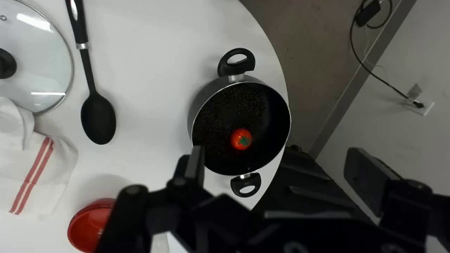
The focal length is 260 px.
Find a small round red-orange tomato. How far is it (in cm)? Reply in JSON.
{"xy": [241, 139], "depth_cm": 68.8}
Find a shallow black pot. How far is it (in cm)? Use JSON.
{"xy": [277, 114], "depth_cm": 70.1}
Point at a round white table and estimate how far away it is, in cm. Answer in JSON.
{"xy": [154, 66], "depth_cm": 59.1}
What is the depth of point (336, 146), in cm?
160.8
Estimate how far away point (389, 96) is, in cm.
132.4
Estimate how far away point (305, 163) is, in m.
1.507
